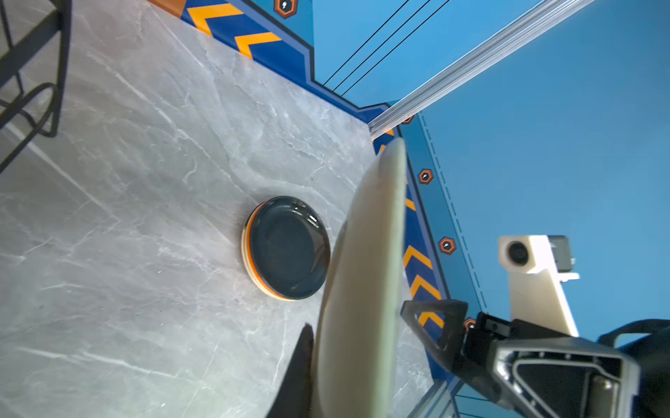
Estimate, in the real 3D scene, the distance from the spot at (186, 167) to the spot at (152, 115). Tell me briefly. They're about 7.5 centimetres apart.
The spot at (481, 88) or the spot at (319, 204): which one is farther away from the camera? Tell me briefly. The spot at (481, 88) is the farther one.
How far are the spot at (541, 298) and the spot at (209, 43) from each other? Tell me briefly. I'd say 56.3 centimetres.
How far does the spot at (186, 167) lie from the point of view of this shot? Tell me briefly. Roughly 32.1 centimetres from the viewpoint.
